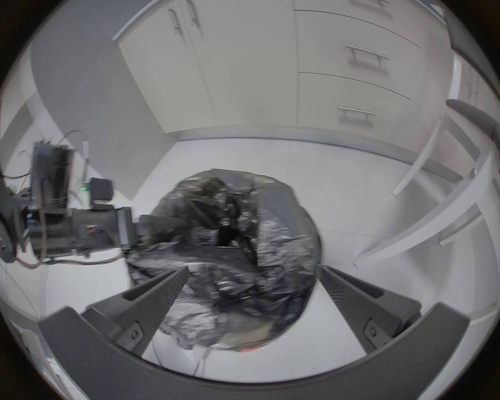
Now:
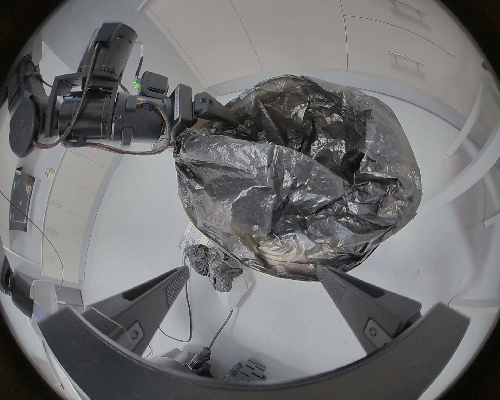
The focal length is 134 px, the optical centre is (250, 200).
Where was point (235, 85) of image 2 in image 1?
[196, 133]
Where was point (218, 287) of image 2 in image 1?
[181, 345]
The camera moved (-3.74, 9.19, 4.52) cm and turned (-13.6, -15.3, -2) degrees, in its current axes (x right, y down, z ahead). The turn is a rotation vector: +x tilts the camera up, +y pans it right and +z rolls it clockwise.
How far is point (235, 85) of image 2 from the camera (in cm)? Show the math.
Match in image 1: (196, 133)
Lens distortion: too large to triangulate
Estimated depth: about 66.5 cm
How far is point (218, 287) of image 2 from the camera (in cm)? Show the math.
Match in image 1: (181, 345)
Lens distortion: too large to triangulate
Estimated depth: about 25.0 cm
